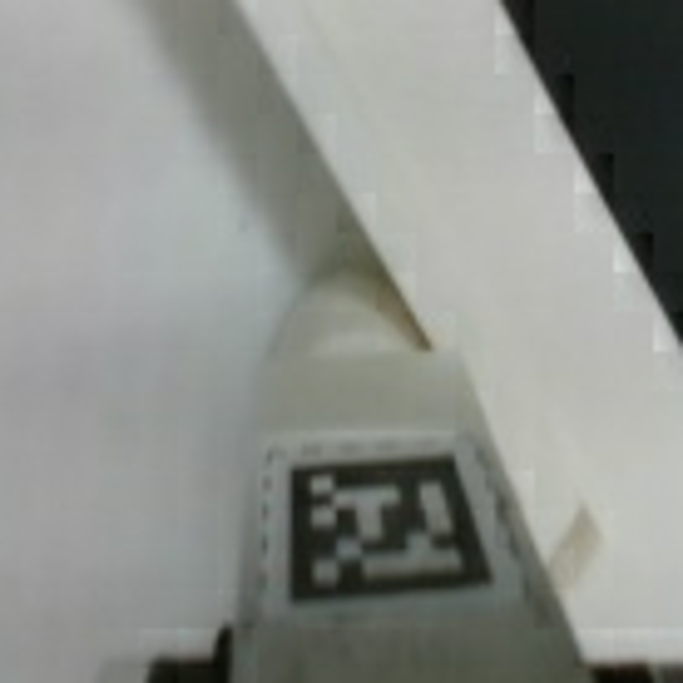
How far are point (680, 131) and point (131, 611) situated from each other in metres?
0.117

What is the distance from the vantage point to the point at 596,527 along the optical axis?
0.126 m

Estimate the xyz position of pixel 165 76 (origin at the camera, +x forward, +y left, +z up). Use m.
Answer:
(0.140, 0.031, 0.027)

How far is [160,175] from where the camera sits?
0.142 metres

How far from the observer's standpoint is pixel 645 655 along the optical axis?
0.129 metres

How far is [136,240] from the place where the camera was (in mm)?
144

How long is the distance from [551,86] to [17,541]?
112mm

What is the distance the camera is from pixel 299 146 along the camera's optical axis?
0.465ft

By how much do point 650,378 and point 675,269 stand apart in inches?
1.25

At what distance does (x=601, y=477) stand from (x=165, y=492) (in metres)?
0.080

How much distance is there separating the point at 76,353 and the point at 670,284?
11.2 centimetres

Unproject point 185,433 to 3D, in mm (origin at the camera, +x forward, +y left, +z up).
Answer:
(149, 30, -10)

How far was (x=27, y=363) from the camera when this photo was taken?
14.7 cm

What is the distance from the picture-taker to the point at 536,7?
140mm

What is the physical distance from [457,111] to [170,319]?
0.060m

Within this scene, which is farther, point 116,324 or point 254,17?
point 116,324

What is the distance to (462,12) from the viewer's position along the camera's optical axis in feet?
0.371

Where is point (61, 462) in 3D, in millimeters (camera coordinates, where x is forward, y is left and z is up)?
(150, 53, -13)

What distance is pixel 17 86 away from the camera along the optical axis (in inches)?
5.49

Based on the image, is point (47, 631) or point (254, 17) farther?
point (47, 631)

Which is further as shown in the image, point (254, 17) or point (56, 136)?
point (56, 136)
